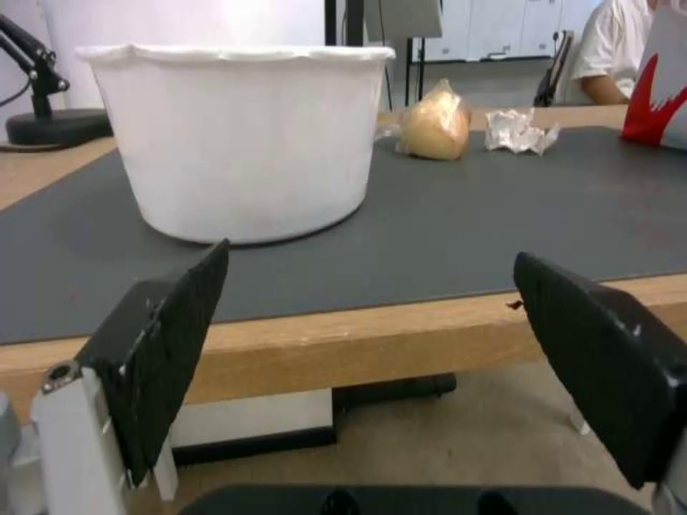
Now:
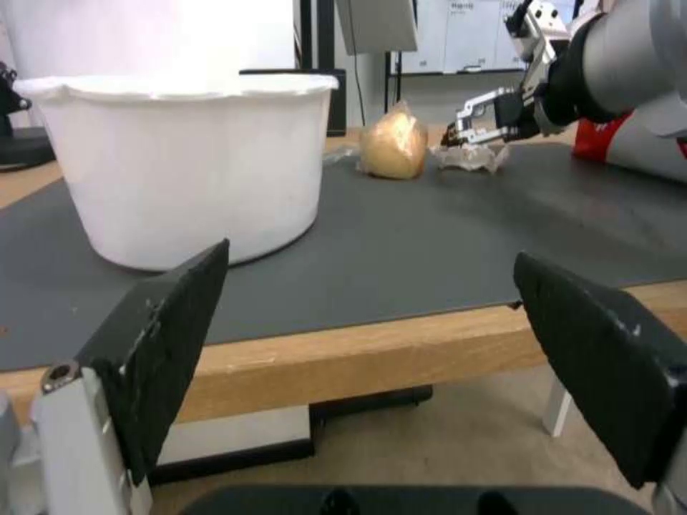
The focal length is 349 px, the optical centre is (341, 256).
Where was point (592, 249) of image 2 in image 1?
[667, 232]
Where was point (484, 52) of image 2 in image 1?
[509, 39]
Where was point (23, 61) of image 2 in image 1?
[60, 43]
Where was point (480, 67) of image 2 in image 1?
[505, 54]
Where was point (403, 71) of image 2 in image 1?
[426, 58]
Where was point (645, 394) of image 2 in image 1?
on the gripper
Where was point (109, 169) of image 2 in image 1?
[168, 136]
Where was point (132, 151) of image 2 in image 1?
[192, 116]
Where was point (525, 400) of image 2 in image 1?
[551, 396]
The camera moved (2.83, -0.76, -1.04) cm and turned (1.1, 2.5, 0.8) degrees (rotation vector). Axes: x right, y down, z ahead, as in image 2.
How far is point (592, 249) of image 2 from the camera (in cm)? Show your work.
Same point in image 1: (667, 232)
Lens distortion: small
With the camera's turn undone = (667, 232) rotated by (-1.1, -2.5, -0.8) degrees = (639, 235)
Disparity in x = 639 − 592 = 47 px
Pixels from centre = 639 − 341 = 298 px
Depth = (focal length × move right − pixels from centre × move ahead) / disparity = (349 × 2.83 − 298 × (-1.04)) / 47 = (987.67 − (-309.92)) / 47 = 1297.59 / 47 = 27.6 cm
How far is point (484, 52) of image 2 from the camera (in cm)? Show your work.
Same point in image 1: (509, 39)
Lens distortion: small, but non-square pixels can throw off triangulation
Depth ≈ 286.5 cm
